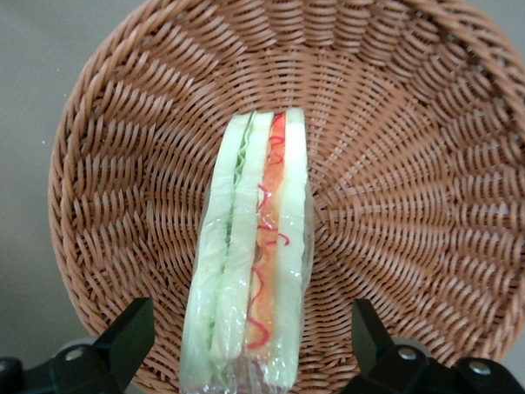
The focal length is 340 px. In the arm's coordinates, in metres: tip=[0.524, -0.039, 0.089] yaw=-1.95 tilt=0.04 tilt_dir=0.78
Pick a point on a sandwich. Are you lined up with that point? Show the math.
Sandwich: at (252, 270)
Spot straight below the gripper: (255, 303)
Error right in the picture: about 0.001 m
Error up in the picture: about 0.023 m
Picture right, in the arm's axes = (cos(yaw), sin(yaw)) = (cos(-1.95), sin(-1.95)) = (-0.370, -0.929)
Picture up, in the arm's axes = (-sin(yaw), cos(yaw)) = (0.929, -0.370)
Move = error right * picture right + error up * picture up = 0.001 * (-0.370, -0.929) + 0.023 * (0.929, -0.370) = (0.021, -0.009) m
New position = tip + move = (0.524, -0.039) + (0.021, -0.009) = (0.545, -0.048) m
Length of the move = sqrt(0.021^2 + (-0.009)^2) = 0.023 m
Lined up (within 0.02 m)? 0.023 >= 0.02, so no
